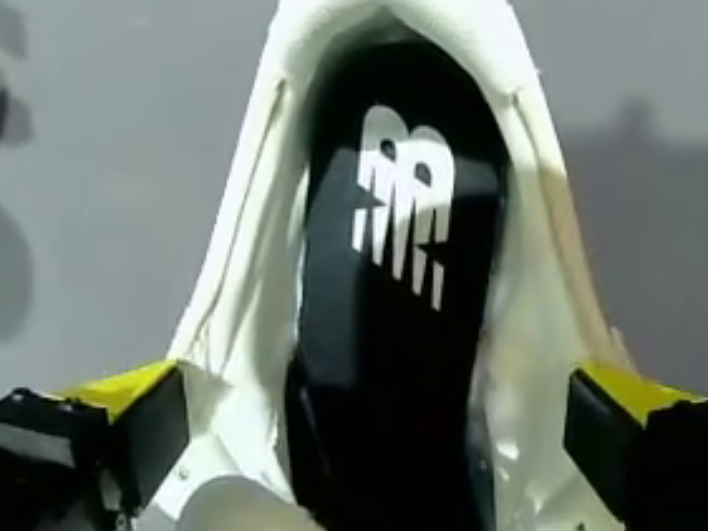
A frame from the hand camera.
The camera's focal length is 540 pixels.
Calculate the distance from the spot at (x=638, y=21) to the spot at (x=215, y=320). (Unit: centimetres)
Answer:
About 19.3 cm
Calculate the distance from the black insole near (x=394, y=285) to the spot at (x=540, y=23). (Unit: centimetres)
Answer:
About 12.0 cm
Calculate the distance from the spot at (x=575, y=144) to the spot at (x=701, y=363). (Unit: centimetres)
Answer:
About 11.0 cm
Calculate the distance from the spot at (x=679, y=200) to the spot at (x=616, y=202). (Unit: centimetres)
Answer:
About 2.9 cm
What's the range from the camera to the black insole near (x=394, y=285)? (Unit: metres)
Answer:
About 0.161 m
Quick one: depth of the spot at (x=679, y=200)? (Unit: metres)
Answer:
About 0.184 m
